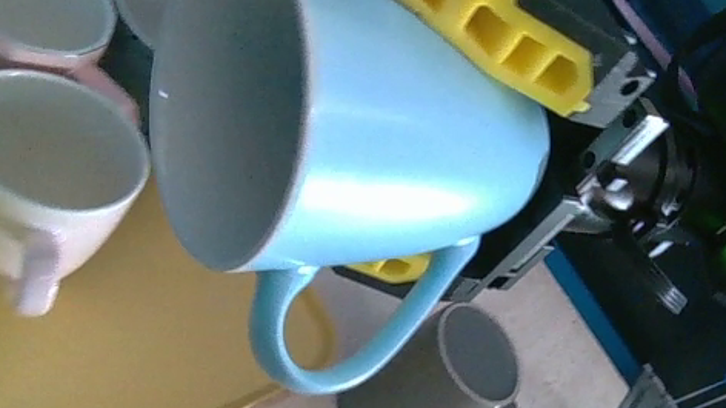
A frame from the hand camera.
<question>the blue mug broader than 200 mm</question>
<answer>Nope</answer>
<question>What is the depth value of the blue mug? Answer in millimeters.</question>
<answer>136 mm</answer>
